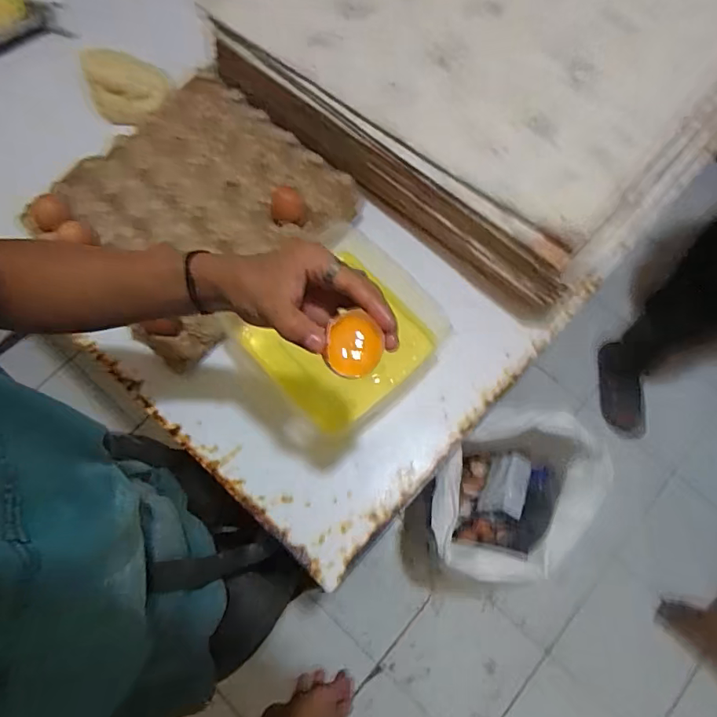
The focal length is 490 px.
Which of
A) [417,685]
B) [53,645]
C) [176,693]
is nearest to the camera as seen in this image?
[53,645]

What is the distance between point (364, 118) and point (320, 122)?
3.13 inches

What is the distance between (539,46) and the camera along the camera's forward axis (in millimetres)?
610

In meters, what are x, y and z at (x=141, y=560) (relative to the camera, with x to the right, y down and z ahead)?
(-0.168, 0.159, 0.383)

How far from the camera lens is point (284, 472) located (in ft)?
1.825

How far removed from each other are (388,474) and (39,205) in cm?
52.9

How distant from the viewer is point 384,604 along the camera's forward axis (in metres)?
1.201

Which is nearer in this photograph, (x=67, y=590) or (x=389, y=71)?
(x=67, y=590)

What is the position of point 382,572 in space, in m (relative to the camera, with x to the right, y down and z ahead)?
(0.064, 0.552, 1.229)

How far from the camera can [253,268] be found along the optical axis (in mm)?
350

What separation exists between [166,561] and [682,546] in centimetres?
131.1

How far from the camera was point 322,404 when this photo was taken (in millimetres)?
590

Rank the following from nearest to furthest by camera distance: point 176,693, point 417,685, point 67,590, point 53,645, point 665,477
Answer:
point 53,645
point 67,590
point 176,693
point 417,685
point 665,477

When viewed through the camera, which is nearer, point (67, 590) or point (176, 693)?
point (67, 590)

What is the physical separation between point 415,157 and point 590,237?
8.50 inches

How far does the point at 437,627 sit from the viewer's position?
3.827 ft

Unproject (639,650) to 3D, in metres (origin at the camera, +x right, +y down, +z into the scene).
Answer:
(0.691, 0.718, 1.128)

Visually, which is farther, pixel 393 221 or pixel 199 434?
pixel 393 221

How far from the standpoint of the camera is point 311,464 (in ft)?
1.819

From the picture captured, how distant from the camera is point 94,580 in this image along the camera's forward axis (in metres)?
0.319

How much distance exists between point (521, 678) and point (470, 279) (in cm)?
103.1

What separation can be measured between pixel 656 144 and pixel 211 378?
0.589 meters

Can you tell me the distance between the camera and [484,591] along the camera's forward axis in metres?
1.184
